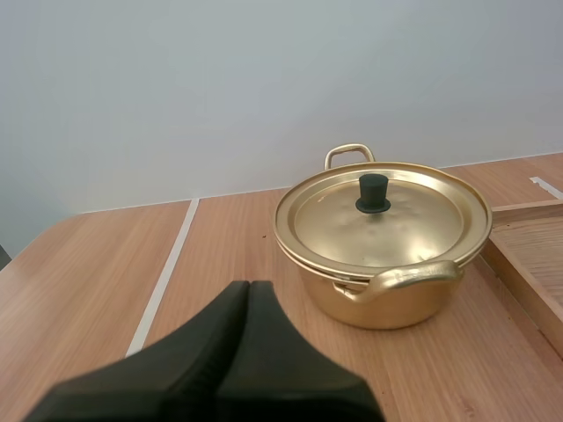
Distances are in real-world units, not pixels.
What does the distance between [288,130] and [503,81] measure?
0.278m

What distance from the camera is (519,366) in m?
0.227

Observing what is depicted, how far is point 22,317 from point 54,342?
65 mm

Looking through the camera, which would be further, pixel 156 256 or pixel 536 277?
pixel 156 256

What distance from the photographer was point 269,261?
35.8cm

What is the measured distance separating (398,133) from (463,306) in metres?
0.258

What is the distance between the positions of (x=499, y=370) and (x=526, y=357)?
0.024 m

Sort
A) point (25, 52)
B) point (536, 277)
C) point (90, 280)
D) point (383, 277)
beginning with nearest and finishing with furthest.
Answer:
point (383, 277)
point (536, 277)
point (90, 280)
point (25, 52)

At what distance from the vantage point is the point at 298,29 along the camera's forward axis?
392 millimetres

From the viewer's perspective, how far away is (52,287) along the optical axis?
0.368 metres

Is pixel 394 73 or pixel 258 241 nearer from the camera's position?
pixel 258 241

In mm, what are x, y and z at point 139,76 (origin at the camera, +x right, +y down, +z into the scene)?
(-181, -163, 416)

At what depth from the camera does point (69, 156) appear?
0.468 meters

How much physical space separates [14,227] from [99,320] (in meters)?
0.337

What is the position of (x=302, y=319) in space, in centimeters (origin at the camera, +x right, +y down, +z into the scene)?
(1.2, 9.2, 28.6)

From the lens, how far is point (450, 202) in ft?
0.929

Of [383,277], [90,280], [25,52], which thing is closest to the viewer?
[383,277]

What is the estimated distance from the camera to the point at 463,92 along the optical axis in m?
0.432

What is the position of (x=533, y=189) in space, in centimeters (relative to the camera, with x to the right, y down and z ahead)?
(29.6, -2.5, 40.7)

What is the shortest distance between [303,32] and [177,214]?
0.283 m

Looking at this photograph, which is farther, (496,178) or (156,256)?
(496,178)

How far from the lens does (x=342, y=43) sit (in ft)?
1.314

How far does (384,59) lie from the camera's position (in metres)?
0.410
